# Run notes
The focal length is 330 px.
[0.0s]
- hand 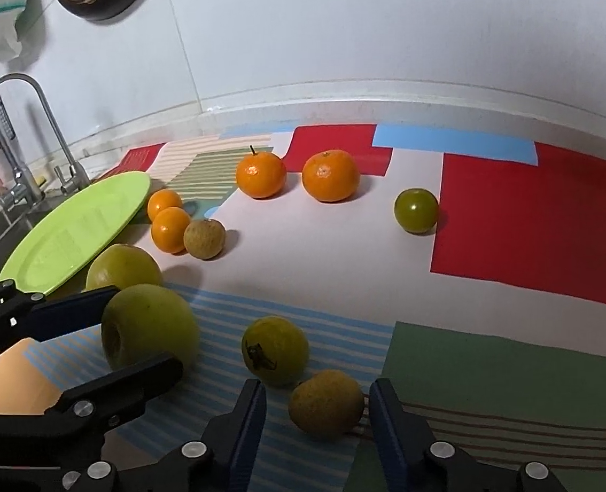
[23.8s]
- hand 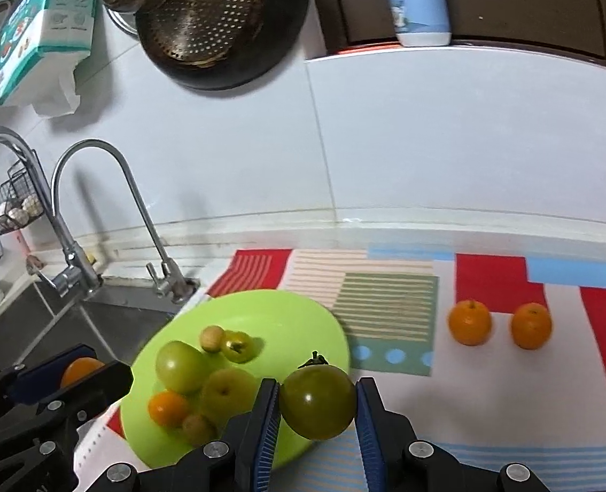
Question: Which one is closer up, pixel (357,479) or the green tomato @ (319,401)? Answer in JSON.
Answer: {"estimate": "green tomato @ (319,401)"}

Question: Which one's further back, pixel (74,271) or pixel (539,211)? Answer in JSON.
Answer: {"estimate": "pixel (74,271)"}

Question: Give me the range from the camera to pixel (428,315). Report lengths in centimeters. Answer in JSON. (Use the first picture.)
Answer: {"estimate_cm": 15.1}

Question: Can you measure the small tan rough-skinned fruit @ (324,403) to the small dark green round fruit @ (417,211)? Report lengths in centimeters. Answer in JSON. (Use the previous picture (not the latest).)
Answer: {"estimate_cm": 12.9}

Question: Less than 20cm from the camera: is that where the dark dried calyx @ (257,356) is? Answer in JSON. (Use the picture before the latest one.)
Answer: {"estimate": true}

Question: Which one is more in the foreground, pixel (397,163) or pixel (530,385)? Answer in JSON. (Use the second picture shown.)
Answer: {"estimate": "pixel (530,385)"}

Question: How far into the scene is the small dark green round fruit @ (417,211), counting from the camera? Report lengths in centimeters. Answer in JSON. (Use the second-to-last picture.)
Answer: {"estimate_cm": 18.9}

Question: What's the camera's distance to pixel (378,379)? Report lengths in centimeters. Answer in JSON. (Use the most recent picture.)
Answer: {"estimate_cm": 24.9}

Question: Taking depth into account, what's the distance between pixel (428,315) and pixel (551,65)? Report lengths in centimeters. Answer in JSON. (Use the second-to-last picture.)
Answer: {"estimate_cm": 28.4}

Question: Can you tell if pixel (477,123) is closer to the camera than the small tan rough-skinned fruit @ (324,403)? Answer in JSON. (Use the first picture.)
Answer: {"estimate": false}

